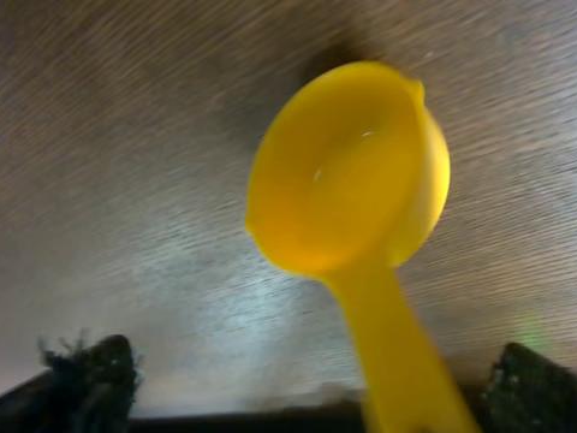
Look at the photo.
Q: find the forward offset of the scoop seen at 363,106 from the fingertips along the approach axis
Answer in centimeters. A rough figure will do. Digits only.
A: 5
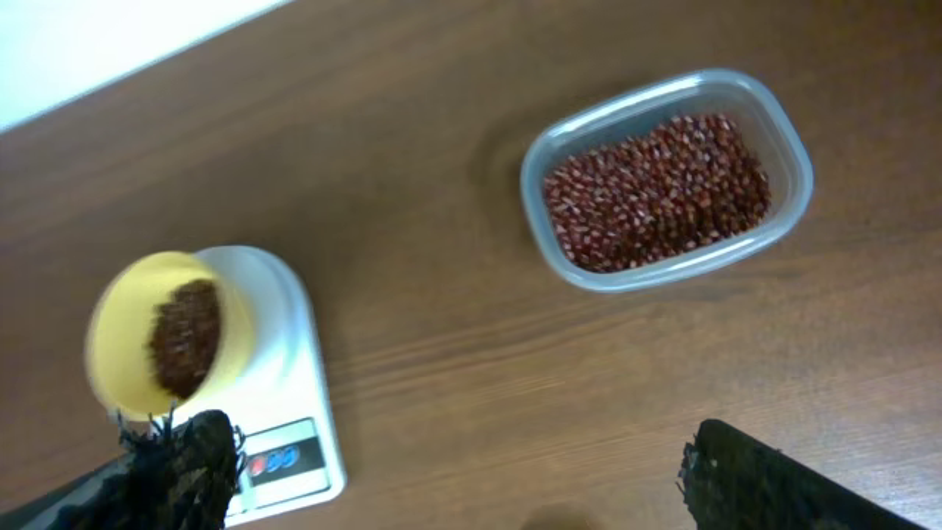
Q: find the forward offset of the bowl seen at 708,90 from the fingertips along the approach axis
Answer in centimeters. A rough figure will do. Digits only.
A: 25
